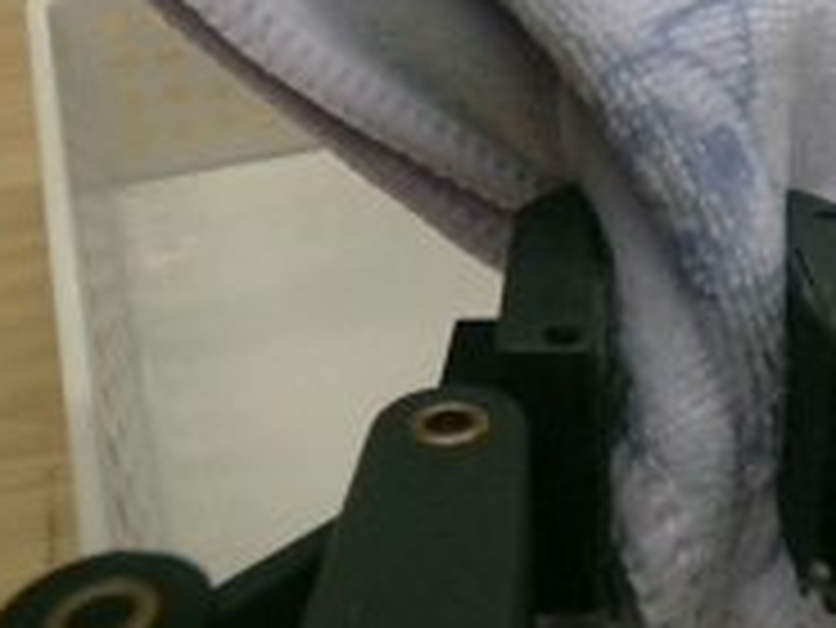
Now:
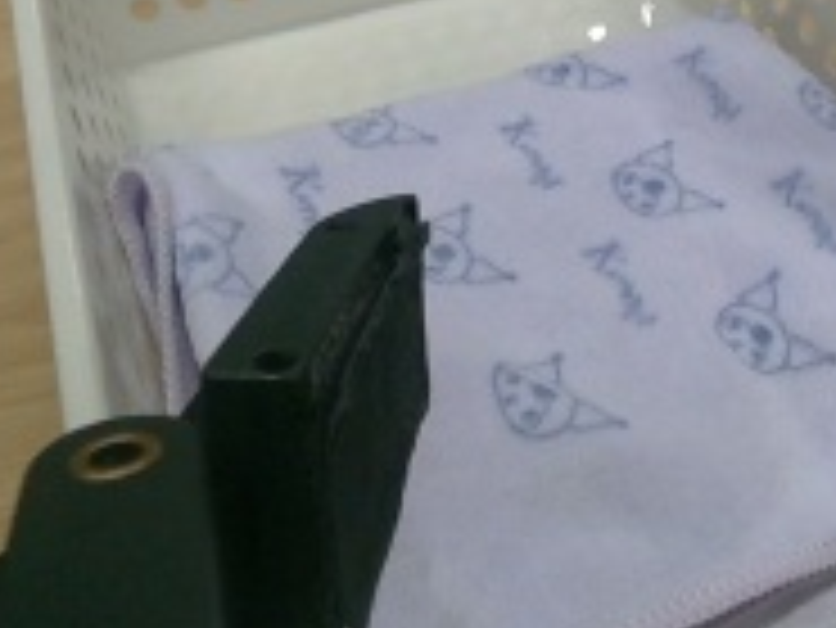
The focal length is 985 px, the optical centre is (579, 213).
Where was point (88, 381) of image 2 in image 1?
[100, 497]
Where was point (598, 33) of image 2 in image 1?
hidden
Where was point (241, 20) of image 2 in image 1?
[224, 149]
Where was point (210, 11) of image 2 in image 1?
[199, 139]
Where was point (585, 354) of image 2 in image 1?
hidden
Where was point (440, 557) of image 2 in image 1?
out of view
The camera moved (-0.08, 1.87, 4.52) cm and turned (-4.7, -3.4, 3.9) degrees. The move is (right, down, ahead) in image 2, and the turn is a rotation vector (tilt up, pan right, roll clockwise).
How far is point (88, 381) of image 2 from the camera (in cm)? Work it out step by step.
Same point in image 1: (100, 497)
Lens distortion: small
Corrected for the turn = (100, 497) rotated by (4.7, 3.4, -3.9) degrees = (196, 434)
Parallax in x = 196 − 88 = 108 px
Pixels from centre = 196 − 579 = -383 px
Depth = (focal length × move right − pixels from centre × move ahead) ÷ parallax = (985 × (-0.08) − (-383) × 4.52) ÷ 108 = (-78.8 − (-1731.16)) ÷ 108 = 1652.36 ÷ 108 = 15.3 cm
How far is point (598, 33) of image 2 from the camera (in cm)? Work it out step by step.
Same point in image 1: hidden, so can't triangulate
Depth ≈ 34.5 cm
